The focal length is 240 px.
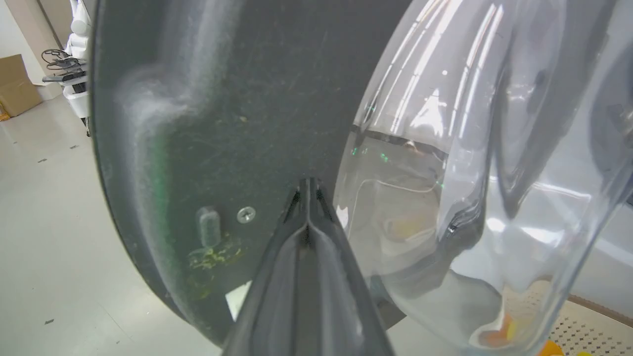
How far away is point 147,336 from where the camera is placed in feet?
1.893

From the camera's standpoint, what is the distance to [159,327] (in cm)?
59.0
